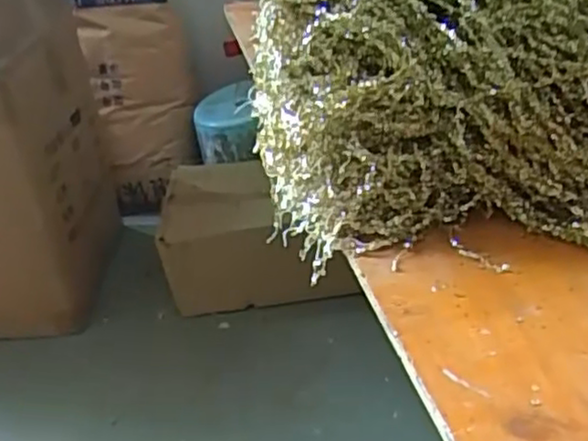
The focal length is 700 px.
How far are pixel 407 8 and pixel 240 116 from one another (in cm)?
102.9

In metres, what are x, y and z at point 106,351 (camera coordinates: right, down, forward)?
(-0.367, 0.258, 1.400)

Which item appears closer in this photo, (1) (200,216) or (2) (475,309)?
(2) (475,309)

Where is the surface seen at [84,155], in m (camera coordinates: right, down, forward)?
(-0.409, -0.127, 1.402)

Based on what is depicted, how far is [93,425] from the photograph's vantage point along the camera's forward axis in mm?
1245

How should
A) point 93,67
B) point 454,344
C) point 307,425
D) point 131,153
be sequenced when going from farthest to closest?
point 131,153 → point 93,67 → point 307,425 → point 454,344

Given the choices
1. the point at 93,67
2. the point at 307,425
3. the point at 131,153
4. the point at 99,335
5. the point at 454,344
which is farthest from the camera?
the point at 131,153

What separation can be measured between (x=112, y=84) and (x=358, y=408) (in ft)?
3.078

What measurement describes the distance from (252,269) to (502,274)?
3.031ft

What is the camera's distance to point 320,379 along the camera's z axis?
1.281m

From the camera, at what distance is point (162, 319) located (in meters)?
1.468

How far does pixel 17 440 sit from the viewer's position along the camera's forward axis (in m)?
1.204

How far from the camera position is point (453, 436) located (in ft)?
1.362

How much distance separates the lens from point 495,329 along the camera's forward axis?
1.606ft

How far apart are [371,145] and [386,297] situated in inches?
5.35

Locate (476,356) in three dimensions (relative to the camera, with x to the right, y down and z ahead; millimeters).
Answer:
(125, 93, 468)

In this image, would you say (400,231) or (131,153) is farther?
(131,153)

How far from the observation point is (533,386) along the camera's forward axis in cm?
43.7

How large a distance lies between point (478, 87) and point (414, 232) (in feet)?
0.434

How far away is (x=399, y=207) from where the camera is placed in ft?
1.941

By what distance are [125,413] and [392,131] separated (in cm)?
88.7

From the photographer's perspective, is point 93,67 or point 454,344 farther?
point 93,67

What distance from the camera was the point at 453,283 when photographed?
1.762 feet
